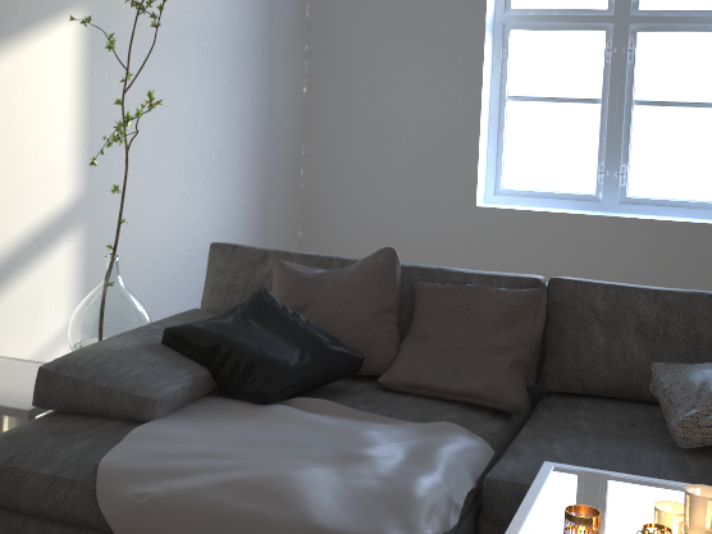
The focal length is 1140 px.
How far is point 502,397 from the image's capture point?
3.06 m

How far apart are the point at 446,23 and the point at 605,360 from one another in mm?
2784

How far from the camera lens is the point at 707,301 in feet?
10.5

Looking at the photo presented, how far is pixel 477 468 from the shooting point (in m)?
2.69

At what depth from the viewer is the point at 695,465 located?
266 centimetres

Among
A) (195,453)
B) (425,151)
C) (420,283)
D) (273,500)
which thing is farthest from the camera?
(425,151)

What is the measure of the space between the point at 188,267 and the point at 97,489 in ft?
8.03

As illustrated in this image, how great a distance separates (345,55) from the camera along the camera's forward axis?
5778mm

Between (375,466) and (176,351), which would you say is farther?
(176,351)

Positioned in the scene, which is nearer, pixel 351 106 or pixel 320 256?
pixel 320 256

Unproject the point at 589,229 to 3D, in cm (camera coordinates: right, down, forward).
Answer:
(111, -18, 552)

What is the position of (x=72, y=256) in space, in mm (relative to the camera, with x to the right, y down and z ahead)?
(-987, -35, 3897)

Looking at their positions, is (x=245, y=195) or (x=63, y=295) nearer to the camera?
(x=63, y=295)

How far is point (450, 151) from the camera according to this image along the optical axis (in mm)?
5679

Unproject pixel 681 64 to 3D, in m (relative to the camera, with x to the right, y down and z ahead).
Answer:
(1.55, -0.97, 5.52)

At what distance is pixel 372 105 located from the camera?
18.9 ft

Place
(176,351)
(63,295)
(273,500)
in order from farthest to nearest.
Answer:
1. (63,295)
2. (176,351)
3. (273,500)

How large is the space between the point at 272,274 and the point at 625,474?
1.49 m

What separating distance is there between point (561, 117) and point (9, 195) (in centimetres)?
312

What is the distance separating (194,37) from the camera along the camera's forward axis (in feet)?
15.2

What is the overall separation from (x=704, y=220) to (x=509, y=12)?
4.56 ft

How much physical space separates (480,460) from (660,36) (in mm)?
3431

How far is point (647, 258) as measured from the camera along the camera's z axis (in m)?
5.46
